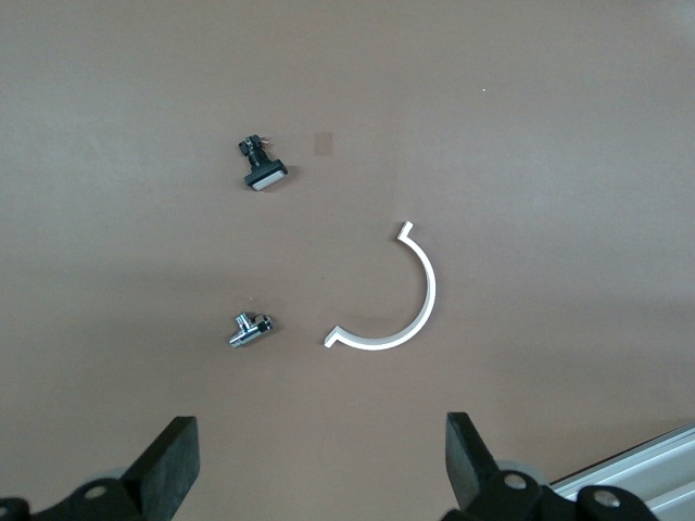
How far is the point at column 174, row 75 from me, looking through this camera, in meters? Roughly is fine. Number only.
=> 0.53
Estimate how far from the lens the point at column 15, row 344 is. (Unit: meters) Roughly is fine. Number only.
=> 0.56
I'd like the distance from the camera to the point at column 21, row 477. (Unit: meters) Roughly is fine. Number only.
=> 0.58
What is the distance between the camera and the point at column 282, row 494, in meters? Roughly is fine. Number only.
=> 0.59
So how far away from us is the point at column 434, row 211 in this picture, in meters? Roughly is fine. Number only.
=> 0.55
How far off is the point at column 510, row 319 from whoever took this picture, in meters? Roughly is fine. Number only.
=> 0.56
